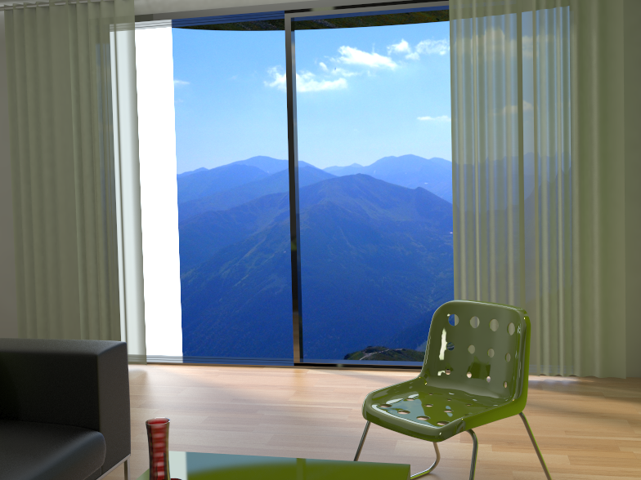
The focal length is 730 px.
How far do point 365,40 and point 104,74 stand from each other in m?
6.54

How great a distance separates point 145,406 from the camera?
4178 mm

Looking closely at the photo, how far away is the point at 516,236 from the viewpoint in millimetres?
4488

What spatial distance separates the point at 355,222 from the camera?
11.1 metres

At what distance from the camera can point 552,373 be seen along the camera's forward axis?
14.8 feet

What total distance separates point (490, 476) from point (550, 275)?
1760mm

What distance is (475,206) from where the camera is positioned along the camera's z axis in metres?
4.57

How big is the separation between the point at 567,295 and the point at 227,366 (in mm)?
2319

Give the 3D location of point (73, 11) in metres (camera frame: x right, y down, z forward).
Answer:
(-1.74, -1.61, 5.05)

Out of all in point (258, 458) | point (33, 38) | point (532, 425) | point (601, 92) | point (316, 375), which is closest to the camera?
point (258, 458)

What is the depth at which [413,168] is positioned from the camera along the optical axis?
1089 cm

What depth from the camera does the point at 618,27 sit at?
4288 millimetres

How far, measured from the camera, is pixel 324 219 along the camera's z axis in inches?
438

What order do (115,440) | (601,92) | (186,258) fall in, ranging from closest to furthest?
(115,440) < (601,92) < (186,258)

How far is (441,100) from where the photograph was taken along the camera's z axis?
422 inches

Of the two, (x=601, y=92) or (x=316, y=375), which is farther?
(x=316, y=375)

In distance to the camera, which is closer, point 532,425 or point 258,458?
point 258,458

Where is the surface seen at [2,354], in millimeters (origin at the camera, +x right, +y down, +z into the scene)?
(-1225, 443, 2804)

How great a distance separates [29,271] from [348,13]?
114 inches

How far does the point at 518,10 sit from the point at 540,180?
3.44 ft

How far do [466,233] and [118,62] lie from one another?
262 centimetres

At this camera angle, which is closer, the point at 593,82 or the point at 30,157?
the point at 593,82

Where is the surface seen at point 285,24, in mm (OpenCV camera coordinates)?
(-236, -1466, 4881)
